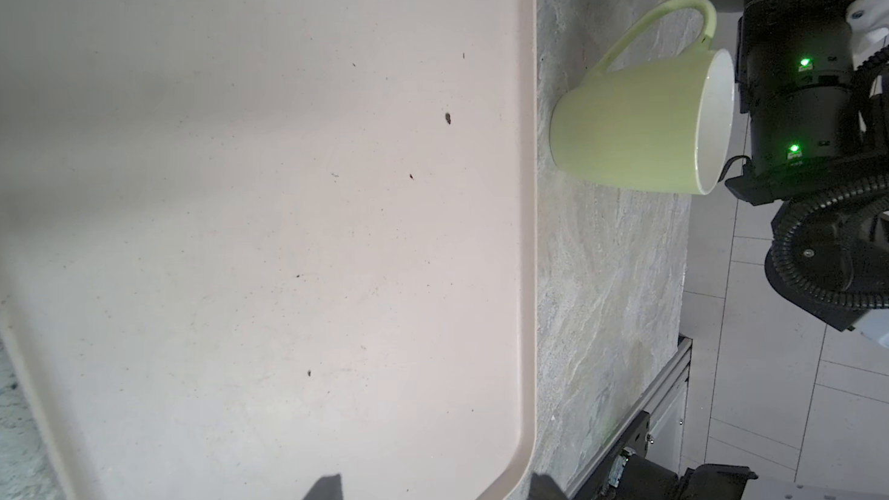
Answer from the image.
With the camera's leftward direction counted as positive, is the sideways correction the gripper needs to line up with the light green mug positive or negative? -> negative
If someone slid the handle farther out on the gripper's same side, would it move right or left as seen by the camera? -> right
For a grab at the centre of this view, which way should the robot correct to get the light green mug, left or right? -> right
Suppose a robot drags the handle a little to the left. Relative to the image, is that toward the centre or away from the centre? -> toward the centre
